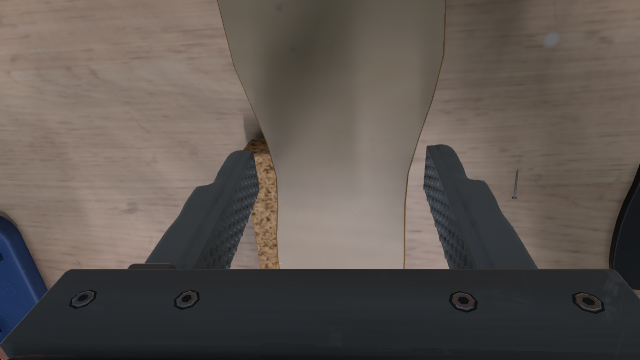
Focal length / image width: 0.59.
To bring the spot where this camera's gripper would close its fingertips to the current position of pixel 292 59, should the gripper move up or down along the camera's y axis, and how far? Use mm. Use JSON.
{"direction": "up", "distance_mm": 39}

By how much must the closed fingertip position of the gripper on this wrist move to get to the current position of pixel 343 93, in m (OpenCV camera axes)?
(0.001, -0.027, -0.020)

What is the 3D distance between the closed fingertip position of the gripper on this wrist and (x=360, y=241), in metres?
0.04

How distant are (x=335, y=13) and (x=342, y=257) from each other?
0.336 ft

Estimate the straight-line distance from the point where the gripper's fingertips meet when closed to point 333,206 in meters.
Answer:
0.02

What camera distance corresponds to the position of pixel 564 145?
0.794ft

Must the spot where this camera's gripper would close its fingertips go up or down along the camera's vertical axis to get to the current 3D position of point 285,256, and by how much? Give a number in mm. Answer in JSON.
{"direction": "down", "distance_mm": 40}

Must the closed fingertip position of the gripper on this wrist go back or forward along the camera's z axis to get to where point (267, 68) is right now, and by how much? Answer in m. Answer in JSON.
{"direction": "back", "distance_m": 0.022}

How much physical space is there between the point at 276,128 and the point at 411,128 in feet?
0.17

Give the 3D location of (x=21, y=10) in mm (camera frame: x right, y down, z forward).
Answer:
(-179, -102, 232)

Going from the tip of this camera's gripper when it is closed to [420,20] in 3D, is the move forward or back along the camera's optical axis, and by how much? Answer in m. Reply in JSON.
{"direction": "back", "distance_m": 0.032}

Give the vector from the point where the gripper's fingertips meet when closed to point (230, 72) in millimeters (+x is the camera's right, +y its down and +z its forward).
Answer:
(-63, -61, 75)

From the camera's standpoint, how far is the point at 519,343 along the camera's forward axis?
0.06 metres

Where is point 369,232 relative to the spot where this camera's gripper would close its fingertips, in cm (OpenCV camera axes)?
(1.4, 2.8, 0.6)

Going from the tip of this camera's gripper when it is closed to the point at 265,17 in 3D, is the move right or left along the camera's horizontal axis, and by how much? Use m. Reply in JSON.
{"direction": "left", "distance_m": 0.027}

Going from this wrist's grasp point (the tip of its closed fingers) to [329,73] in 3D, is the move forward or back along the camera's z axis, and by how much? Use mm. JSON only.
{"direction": "back", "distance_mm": 23}

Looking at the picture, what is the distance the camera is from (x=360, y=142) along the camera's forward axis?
0.498 feet

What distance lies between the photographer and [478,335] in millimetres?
62

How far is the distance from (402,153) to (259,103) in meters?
0.06

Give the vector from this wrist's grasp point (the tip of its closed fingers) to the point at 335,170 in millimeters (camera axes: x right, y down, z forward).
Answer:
(-2, 1, -6)
